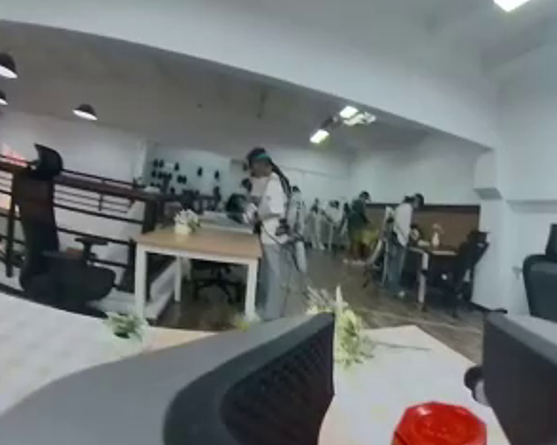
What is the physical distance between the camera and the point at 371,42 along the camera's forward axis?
2.501 m

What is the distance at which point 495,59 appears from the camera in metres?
2.434

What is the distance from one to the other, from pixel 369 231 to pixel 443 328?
280.0 centimetres

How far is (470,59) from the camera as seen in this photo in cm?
262.1

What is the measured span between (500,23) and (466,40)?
536mm

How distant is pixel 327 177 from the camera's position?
17.341 ft

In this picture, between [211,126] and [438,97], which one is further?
[211,126]

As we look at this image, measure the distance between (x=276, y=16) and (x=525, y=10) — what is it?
2.465 metres

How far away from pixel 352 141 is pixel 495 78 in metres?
2.893

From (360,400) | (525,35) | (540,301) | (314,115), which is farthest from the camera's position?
(314,115)

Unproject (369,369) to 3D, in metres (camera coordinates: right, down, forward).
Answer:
(0.178, 0.334, 0.601)

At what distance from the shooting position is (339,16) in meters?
2.445

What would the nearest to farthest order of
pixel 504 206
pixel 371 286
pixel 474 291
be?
pixel 504 206 → pixel 474 291 → pixel 371 286

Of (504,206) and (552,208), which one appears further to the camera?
(504,206)

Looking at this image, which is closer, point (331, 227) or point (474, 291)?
point (474, 291)

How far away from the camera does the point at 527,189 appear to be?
2333 mm

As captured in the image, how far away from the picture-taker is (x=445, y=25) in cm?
228.2

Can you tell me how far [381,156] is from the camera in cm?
515.9

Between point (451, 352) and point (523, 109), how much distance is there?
3356 millimetres

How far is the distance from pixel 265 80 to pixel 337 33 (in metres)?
0.860

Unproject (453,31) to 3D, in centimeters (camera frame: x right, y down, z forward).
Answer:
(177.7, -216.6, 235.1)

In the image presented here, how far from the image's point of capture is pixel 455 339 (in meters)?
2.285

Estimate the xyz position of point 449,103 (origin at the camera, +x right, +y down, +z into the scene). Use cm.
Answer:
(182.7, -134.2, 262.9)
